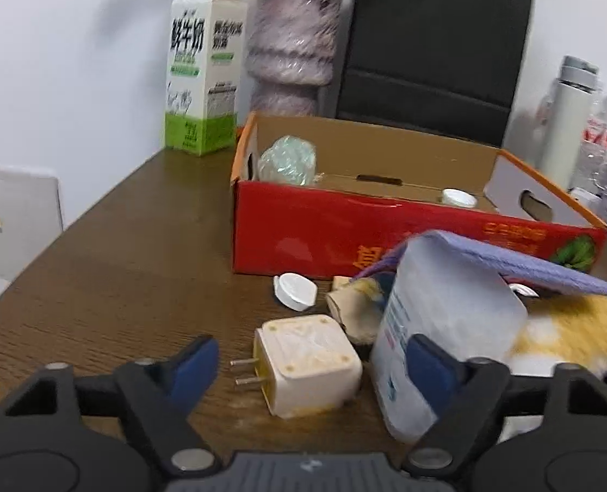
What's the camera depth reading for the point at column 564, row 70, in cm? No need to be exact. Answer in JSON.
Answer: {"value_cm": 47}
How far apart are the point at column 564, row 70 and the point at column 314, row 108 in real space, point to point, in cm? No need to be exact. Answer in JSON.
Answer: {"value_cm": 39}
what is distance between the point at column 578, row 353 and the point at column 45, row 298
Measure in cm. No need to be exact. Answer in JSON.
Answer: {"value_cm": 32}
I'm trying to figure out how much farther back the point at column 16, row 108 is than the point at column 553, row 315. Any idea, in cm? No need to be exact. Answer in JSON.
Answer: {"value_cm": 52}
